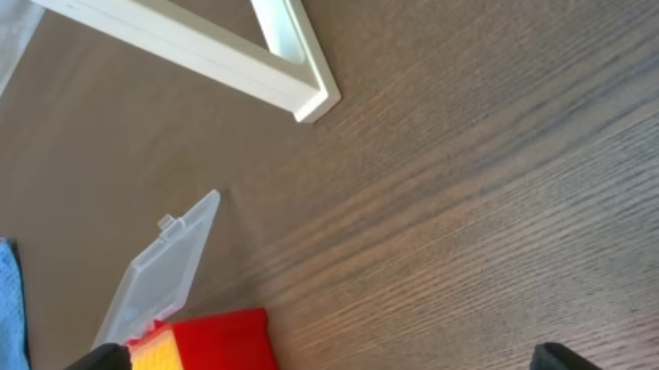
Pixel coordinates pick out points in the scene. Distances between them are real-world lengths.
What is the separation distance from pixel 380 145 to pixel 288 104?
5.2 cm

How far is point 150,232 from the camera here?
39.4 cm

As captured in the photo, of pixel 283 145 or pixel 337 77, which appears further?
pixel 283 145

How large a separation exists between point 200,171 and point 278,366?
0.458 ft

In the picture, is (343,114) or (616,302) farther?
(343,114)

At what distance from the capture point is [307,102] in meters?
0.268

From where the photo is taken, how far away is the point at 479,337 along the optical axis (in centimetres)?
21.5

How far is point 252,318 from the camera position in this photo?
0.965ft

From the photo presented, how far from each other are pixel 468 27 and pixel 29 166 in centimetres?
52.0

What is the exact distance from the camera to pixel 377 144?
254 mm

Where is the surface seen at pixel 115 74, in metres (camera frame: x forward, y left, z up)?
(0.442, 0.181, 0.094)

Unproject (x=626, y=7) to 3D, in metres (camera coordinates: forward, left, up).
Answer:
(0.183, -0.105, 0.063)

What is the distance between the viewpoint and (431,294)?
230 mm

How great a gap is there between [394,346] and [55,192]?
0.416 m

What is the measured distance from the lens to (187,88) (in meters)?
0.368

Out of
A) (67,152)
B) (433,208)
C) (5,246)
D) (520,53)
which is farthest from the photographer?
(5,246)

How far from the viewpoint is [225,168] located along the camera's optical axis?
335mm

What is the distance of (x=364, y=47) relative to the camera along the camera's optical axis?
10.32 inches

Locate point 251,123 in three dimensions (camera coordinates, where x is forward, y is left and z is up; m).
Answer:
(0.319, 0.048, 0.038)

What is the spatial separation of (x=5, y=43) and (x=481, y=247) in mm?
595

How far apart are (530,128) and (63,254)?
45.6 centimetres

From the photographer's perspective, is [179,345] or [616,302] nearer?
[616,302]

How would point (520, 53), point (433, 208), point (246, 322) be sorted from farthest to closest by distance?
point (246, 322)
point (433, 208)
point (520, 53)
